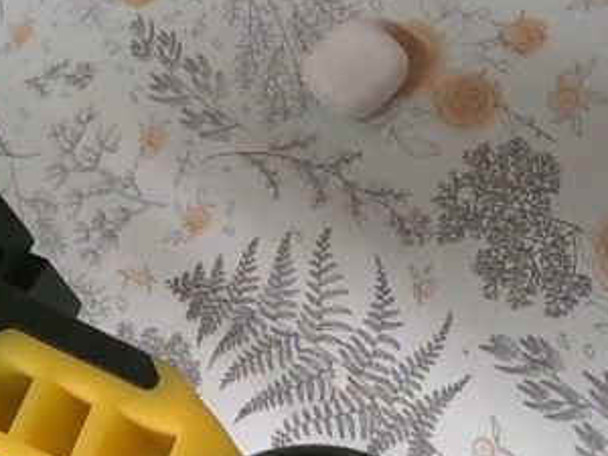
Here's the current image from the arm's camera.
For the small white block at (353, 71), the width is 44 millimeters.
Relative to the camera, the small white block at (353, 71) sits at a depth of 374 millimeters.
